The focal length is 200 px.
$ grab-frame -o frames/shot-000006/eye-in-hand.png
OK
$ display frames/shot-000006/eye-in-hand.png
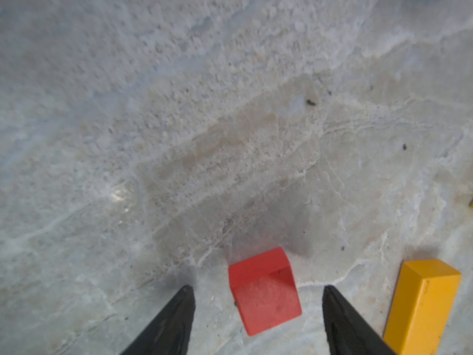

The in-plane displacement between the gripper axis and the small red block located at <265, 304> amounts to 0.3 cm to the right and 0.4 cm down.
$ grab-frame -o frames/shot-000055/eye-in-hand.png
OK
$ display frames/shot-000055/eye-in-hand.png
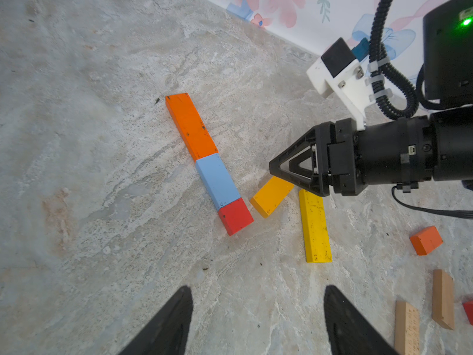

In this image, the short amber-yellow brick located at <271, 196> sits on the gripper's right.
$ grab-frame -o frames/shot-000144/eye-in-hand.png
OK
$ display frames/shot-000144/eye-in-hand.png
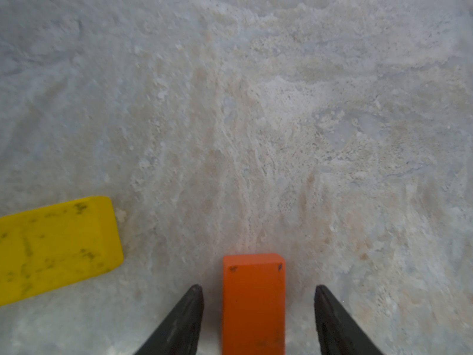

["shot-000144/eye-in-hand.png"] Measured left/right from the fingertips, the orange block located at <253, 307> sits 0.3 cm to the left.
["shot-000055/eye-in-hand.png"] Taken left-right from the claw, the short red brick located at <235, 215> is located 2.7 cm to the left.
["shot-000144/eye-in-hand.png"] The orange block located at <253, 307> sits 9.0 cm from the camera.
